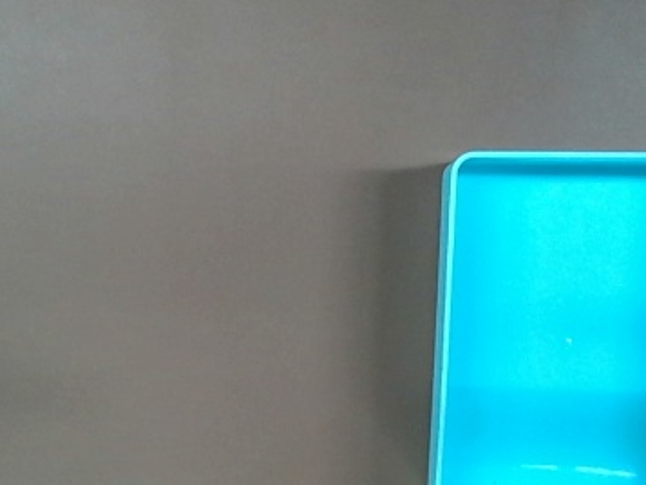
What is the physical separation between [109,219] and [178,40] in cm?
14.7

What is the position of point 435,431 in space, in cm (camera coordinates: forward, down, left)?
(52.4, 14.3, -8.5)

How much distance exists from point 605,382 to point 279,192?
0.991 feet

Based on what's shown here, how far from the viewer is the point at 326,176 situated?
54.2 centimetres

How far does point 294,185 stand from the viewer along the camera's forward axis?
0.543m

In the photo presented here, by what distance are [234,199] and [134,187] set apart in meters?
0.079

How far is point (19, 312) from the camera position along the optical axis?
1.843 feet

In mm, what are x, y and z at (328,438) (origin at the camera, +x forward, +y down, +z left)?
(571, 163, -4)

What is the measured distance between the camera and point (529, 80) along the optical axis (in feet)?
1.741

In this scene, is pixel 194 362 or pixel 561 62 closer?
pixel 561 62

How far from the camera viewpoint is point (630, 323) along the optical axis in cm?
55.7

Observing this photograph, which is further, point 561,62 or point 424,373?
point 424,373

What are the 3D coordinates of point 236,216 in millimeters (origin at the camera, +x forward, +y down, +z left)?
(547, -20, 68)

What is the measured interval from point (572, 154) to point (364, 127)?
0.489ft

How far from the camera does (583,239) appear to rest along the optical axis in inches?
21.53

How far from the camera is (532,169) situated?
0.538 metres

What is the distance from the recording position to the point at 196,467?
577 millimetres

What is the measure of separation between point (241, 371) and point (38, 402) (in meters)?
0.176

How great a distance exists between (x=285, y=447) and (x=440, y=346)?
0.161m

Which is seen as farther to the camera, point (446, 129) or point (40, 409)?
point (40, 409)

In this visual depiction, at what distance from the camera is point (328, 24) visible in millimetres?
527
